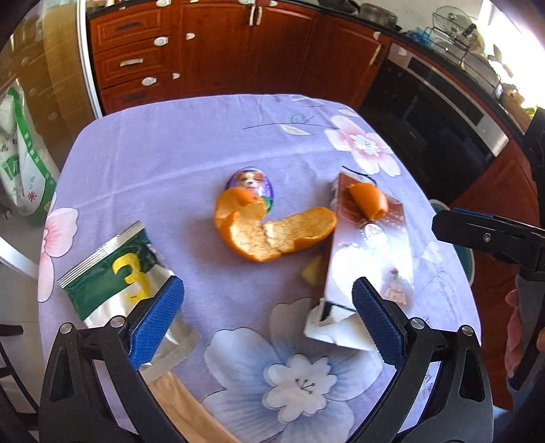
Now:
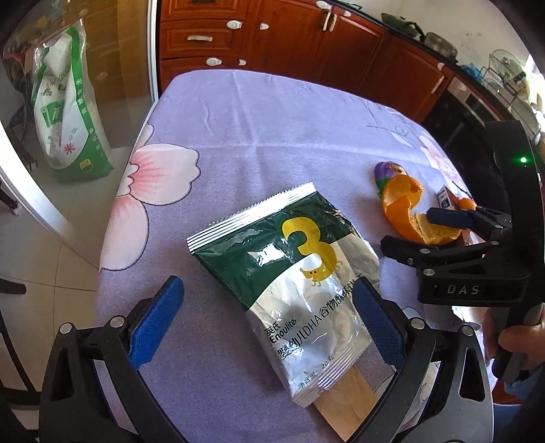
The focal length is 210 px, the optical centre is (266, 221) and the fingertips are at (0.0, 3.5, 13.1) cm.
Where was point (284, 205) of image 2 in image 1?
[116, 247]
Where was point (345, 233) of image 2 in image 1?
[153, 265]
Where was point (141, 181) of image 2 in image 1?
[50, 241]
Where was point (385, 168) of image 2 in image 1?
[236, 178]
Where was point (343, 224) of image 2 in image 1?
[152, 256]
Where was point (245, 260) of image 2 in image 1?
[86, 292]
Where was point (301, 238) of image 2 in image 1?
[128, 270]
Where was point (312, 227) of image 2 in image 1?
[136, 260]
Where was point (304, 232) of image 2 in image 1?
[131, 265]
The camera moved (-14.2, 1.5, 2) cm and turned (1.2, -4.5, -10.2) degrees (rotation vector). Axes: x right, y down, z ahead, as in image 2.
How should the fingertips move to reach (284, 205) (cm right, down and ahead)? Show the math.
In image 1: (116, 247)
Lens distortion: too large to triangulate
Depth by eye ≈ 14.7 cm
Right of the camera = (x − centre x) × depth ÷ focal length = (284 − 266) × 14.7 ÷ 210 = 1.3 cm
Down from the camera = (y − centre y) × depth ÷ focal length = (205 − 221) × 14.7 ÷ 210 = -1.1 cm
From the fingertips = (right, down, depth) − fingertips = (1.3, -1.1, 14.7) − (0.0, 3.5, 13.1) = (1.3, -4.6, 1.6) cm
Would closing now pinch that exact spot? no
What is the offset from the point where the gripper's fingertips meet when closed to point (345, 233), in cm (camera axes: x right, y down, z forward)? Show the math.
In image 1: (153, 265)
Lens distortion: too large to triangulate
Depth by eye ≈ 13.9 cm
Right of the camera ≈ 5.6 cm
Down from the camera ≈ 0.9 cm
From the fingertips = (right, down, depth) − fingertips = (5.6, 0.9, 13.9) − (0.0, 3.5, 13.1) = (5.6, -2.6, 0.8) cm
Would closing now pinch that exact spot? no
